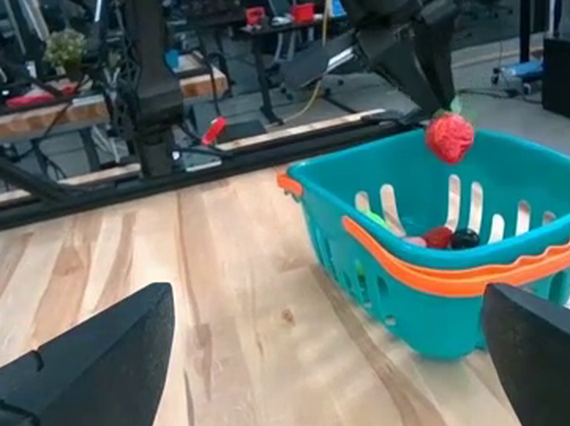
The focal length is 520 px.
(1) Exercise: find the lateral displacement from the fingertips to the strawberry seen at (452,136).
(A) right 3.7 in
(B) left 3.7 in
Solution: A
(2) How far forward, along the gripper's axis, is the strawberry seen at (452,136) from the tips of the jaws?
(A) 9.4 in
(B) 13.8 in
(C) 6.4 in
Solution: A
